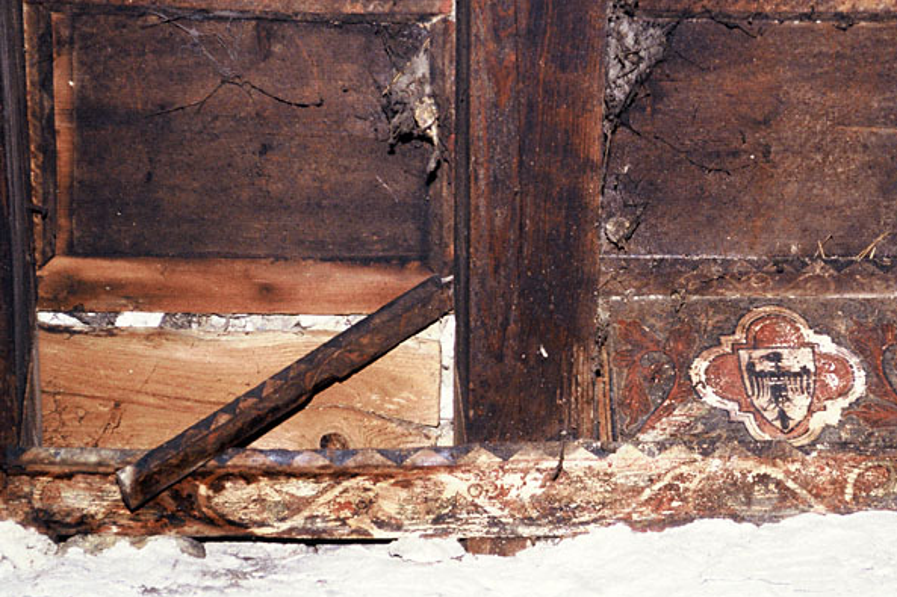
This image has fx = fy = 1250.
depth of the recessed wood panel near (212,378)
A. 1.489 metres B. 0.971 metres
A
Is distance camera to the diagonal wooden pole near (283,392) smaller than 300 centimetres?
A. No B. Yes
B
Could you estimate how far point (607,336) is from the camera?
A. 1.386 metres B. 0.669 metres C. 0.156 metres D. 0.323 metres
A
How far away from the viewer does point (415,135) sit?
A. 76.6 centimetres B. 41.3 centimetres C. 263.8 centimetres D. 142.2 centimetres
D
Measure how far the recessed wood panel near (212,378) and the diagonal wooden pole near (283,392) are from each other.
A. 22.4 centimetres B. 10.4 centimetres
A
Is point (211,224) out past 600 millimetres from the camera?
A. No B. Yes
B
